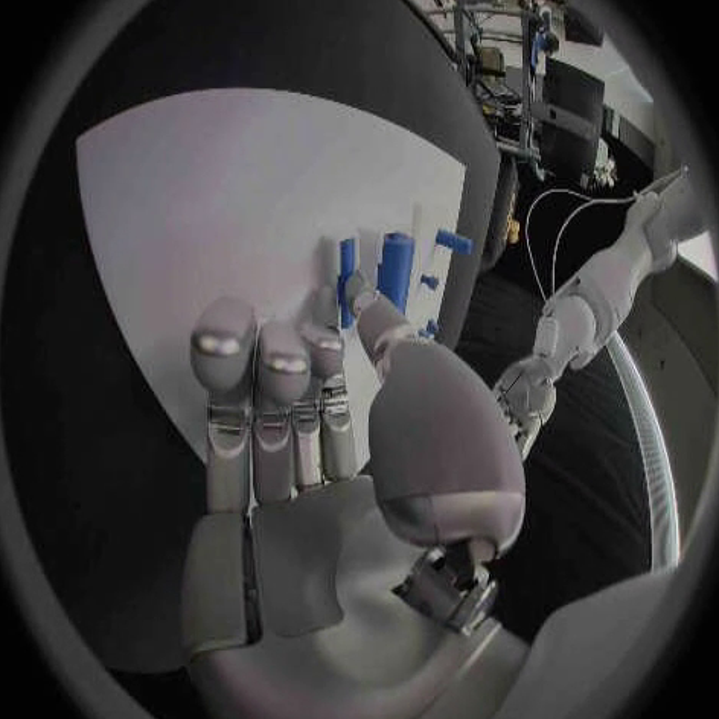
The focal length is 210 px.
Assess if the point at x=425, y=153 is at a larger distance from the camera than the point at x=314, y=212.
yep
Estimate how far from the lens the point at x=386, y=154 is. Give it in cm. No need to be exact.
12
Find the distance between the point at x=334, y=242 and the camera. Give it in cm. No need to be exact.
12
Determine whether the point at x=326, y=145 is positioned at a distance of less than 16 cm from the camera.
yep
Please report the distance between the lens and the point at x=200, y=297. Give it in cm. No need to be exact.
8
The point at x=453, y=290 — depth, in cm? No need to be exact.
42
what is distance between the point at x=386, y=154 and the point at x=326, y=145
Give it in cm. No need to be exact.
6
